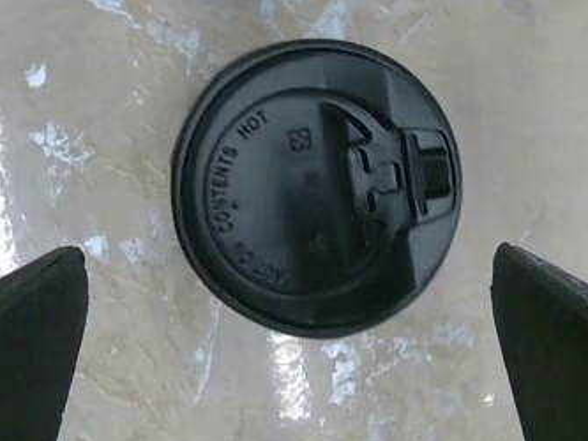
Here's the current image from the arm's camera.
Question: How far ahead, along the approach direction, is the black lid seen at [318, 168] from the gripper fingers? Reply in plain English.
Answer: Along the tool axis, the black lid seen at [318, 168] sits beyond the tool tip by 47 millimeters.

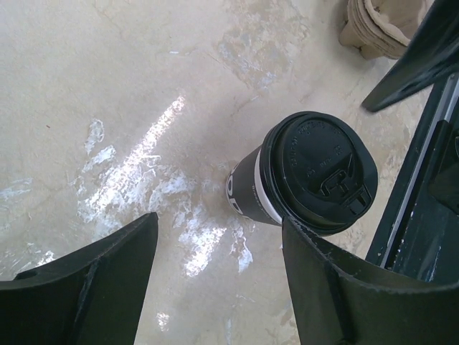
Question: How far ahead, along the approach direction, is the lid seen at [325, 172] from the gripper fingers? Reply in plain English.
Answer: Along the tool axis, the lid seen at [325, 172] sits beyond the tool tip by 46 millimeters.

